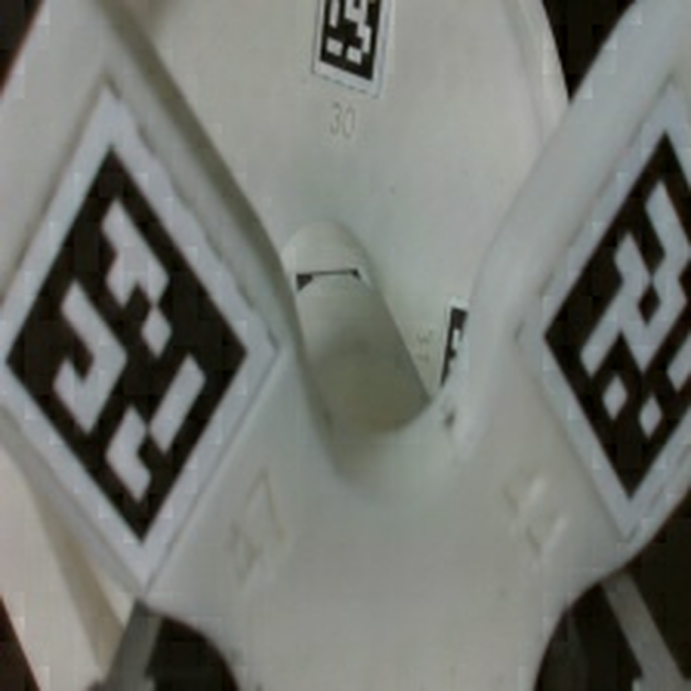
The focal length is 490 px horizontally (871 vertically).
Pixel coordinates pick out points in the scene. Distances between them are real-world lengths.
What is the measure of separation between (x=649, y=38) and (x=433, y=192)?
0.132 metres

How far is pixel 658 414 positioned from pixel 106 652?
0.188 meters

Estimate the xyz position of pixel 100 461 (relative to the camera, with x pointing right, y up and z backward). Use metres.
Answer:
(-0.030, -0.008, -0.058)

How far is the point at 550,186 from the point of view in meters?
0.061

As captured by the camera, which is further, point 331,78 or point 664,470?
point 331,78

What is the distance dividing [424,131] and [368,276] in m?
0.037

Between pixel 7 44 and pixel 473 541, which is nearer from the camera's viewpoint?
pixel 473 541

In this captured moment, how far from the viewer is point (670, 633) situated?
0.803 feet

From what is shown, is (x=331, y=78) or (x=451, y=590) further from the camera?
(x=331, y=78)

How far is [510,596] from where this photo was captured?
7.0cm

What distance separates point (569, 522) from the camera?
68 mm

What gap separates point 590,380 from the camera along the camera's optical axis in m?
0.062

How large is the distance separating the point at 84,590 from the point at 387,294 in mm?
128

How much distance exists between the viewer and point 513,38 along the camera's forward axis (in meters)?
0.180

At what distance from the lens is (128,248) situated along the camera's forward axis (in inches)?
2.12

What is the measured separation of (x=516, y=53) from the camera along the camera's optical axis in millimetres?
181

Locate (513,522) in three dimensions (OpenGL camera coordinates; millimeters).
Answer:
(22, -14, -67)

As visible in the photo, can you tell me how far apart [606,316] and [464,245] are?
0.442 ft

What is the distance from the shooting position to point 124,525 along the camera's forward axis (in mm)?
60

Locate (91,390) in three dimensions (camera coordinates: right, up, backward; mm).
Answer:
(-30, -3, -56)
